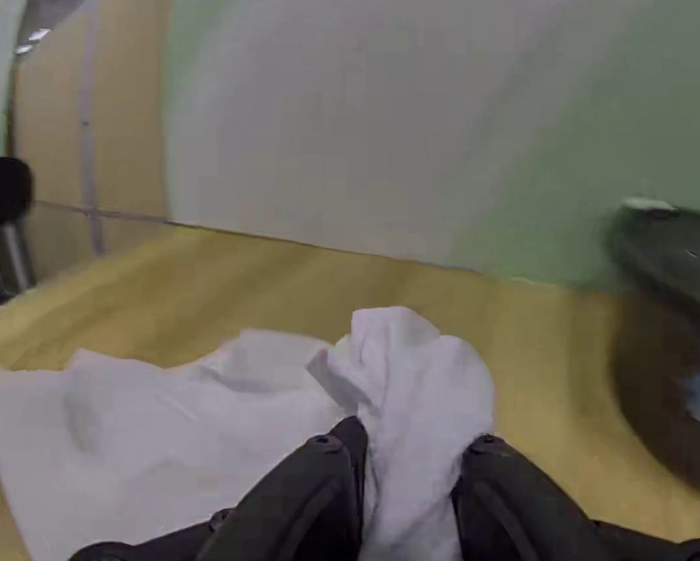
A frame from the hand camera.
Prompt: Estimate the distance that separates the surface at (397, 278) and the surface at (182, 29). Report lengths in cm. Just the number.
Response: 64.1

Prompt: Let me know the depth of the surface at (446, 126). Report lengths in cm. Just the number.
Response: 47.6

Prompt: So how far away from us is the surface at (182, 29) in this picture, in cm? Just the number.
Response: 59.4

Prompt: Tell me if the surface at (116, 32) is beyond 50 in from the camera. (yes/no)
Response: no

